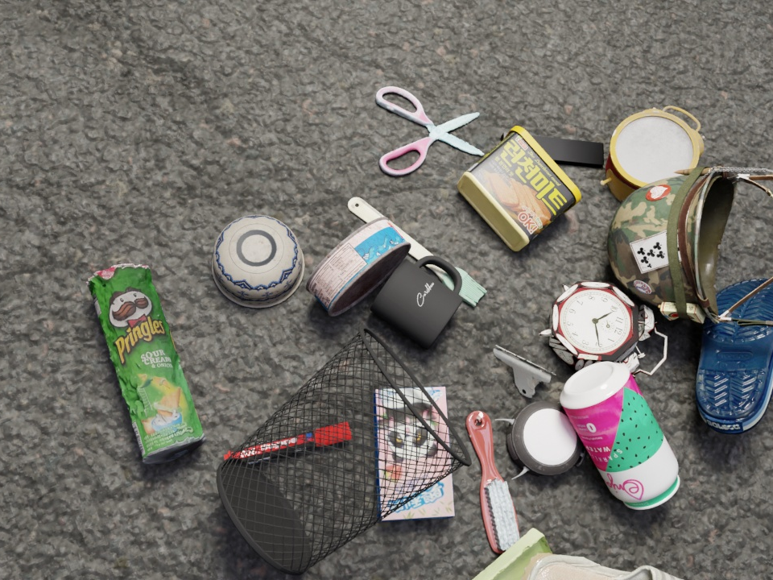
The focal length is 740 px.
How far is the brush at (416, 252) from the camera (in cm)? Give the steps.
Edges: (352, 197), (480, 299)
Real span parallel to the image plane ≈ 21.6 cm
Apparent span = sqrt((480 - 352)^2 + (299 - 197)^2) = 164 px
Distance = focal length * real span / apparent span = 740 * 21.6 / 164 = 97.5 cm
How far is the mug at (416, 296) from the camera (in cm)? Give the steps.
Edges: (445, 260), (398, 330)
Real span parallel to the image plane ≈ 10.4 cm
Apparent span = sqrt((445 - 398)^2 + (330 - 260)^2) = 84 px
Distance = focal length * real span / apparent span = 740 * 10.4 / 84 = 91.6 cm
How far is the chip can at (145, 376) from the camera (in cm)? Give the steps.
Edges: (114, 265), (177, 458)
Real span parallel to the image plane ≈ 23.0 cm
Apparent span = sqrt((177 - 114)^2 + (458 - 265)^2) = 203 px
Distance = focal length * real span / apparent span = 740 * 23.0 / 203 = 83.8 cm
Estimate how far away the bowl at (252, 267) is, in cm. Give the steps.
Edges: (211, 261), (304, 261)
Real span parallel to the image plane ≈ 11.4 cm
Apparent span = 304 - 211 = 93 px
Distance = focal length * real span / apparent span = 740 * 11.4 / 93 = 90.7 cm
